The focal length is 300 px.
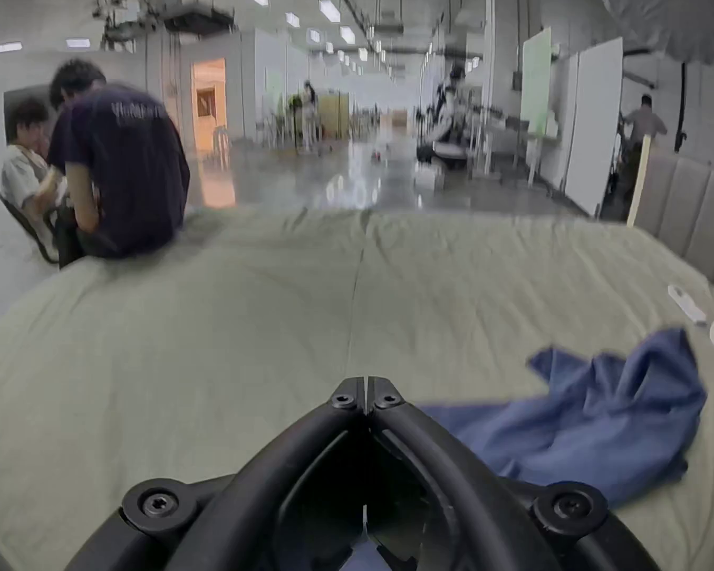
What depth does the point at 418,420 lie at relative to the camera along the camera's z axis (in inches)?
3.32

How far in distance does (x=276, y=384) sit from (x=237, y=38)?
24.715 feet

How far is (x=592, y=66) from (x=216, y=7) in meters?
7.244

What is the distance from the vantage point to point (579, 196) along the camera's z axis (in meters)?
2.513

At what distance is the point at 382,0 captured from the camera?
15.763 ft

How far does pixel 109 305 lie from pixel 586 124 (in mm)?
3733

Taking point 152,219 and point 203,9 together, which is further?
point 203,9

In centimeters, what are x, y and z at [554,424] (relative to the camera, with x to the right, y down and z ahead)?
(23.7, 17.8, 29.4)

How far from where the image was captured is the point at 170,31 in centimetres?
394.5

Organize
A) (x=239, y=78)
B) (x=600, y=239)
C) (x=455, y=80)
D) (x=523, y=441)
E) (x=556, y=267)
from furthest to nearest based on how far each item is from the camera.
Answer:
1. (x=239, y=78)
2. (x=455, y=80)
3. (x=600, y=239)
4. (x=556, y=267)
5. (x=523, y=441)

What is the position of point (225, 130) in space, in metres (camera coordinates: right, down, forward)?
(-2.933, -3.318, 5.585)

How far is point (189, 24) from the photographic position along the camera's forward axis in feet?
12.856

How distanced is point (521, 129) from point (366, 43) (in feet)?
15.644

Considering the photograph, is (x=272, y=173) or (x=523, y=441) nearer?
(x=523, y=441)

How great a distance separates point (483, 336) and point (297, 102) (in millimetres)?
6229

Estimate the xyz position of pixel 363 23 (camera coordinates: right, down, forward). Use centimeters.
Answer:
(10.0, -612.4, 523.2)

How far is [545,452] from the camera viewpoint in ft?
0.866

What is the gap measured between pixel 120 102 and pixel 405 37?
24.080 ft

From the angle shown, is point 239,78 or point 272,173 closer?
point 272,173

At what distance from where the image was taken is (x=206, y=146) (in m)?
6.043

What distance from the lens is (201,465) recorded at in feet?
0.856

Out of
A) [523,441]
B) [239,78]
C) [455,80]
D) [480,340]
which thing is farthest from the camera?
[239,78]

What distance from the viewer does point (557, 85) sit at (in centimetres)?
266.8
